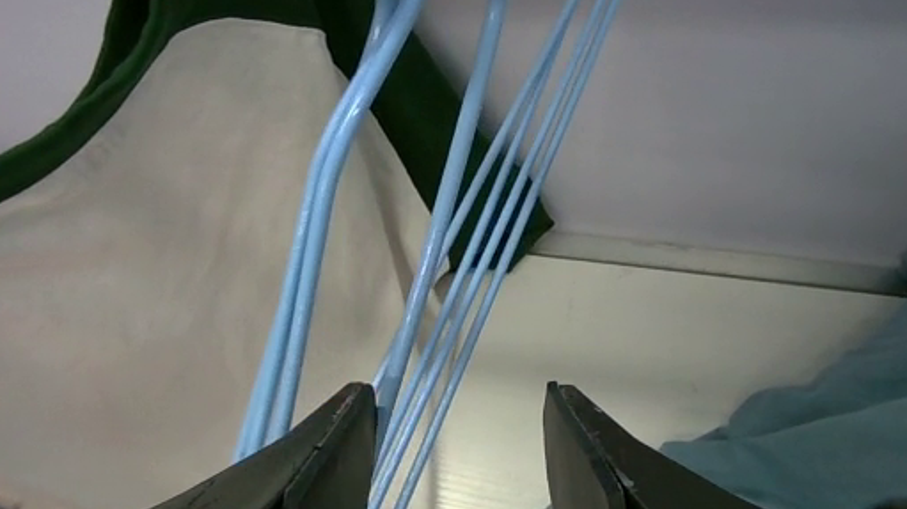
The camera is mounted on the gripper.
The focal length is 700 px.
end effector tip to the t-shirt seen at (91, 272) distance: 231 mm
